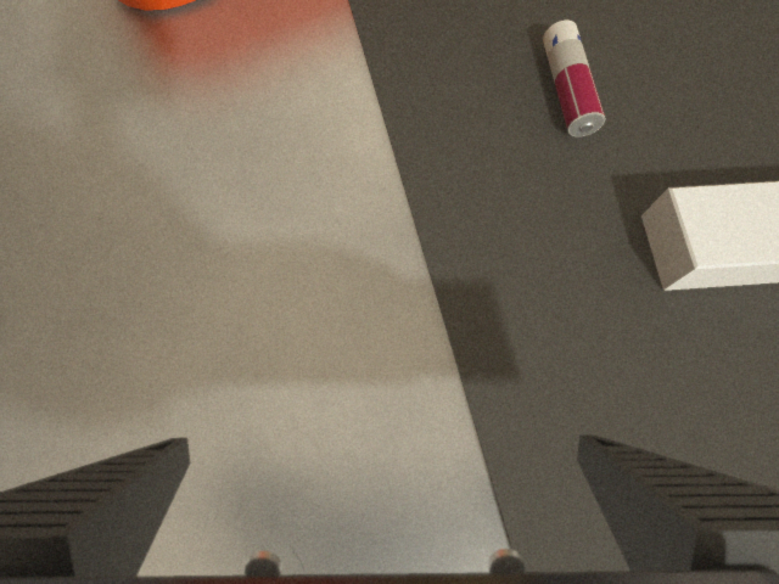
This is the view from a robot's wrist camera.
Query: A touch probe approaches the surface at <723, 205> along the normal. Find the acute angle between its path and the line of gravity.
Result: Around 0°
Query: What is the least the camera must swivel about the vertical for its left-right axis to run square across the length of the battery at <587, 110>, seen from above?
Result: Around 6°
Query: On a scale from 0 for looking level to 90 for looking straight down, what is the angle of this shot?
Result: Around 69°
